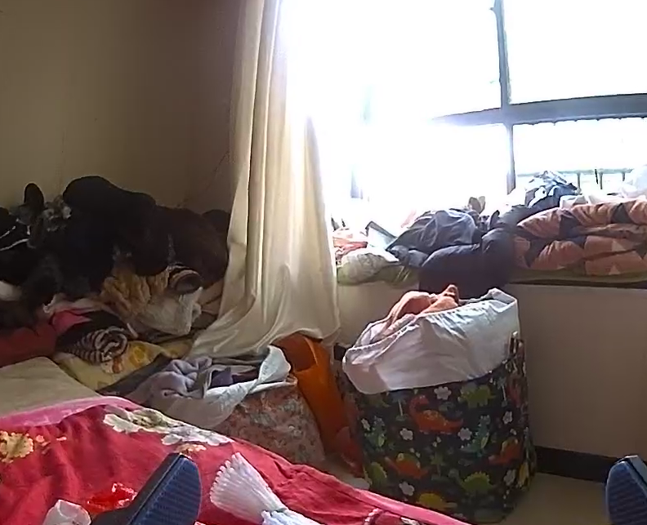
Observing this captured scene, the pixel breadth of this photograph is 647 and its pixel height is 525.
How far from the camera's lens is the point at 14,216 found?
1898 mm

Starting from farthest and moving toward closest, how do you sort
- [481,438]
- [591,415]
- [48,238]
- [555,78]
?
[555,78] > [48,238] > [591,415] > [481,438]

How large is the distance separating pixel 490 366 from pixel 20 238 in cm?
176.9

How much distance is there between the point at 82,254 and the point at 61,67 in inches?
50.13

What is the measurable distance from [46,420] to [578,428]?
1469 millimetres

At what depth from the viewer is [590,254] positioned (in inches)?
54.17

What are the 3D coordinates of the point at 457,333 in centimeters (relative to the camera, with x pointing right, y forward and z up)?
(34.0, 124.3, -18.0)

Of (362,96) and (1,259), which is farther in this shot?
(362,96)

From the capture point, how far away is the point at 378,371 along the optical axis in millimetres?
1283

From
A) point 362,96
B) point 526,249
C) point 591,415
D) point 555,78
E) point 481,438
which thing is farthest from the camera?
point 362,96

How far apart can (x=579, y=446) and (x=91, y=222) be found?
193.6cm

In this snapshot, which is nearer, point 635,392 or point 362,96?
point 635,392

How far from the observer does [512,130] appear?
88.95 inches

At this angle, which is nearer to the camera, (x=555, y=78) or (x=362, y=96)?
(x=555, y=78)

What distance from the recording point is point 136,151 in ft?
8.682

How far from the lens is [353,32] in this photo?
278.5 cm

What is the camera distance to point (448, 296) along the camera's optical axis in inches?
56.43

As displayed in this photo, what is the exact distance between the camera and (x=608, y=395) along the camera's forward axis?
4.293 feet

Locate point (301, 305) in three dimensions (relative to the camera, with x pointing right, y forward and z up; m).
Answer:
(-0.087, 1.994, -0.170)

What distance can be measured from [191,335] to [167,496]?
1.938 m

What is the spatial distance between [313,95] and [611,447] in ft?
5.835

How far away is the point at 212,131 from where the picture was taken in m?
2.634

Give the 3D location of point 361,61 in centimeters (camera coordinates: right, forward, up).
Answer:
(19.1, 283.7, 120.8)
